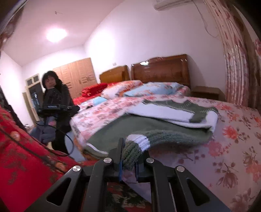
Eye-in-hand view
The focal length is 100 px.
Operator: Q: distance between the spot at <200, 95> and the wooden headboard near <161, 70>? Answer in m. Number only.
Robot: 0.94
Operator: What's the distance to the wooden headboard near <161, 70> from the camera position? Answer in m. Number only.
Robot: 1.83
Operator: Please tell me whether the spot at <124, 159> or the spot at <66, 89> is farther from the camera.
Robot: spot at <66, 89>
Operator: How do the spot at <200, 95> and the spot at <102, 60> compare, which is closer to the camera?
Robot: spot at <200, 95>
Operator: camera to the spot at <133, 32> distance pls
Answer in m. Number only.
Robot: 1.93
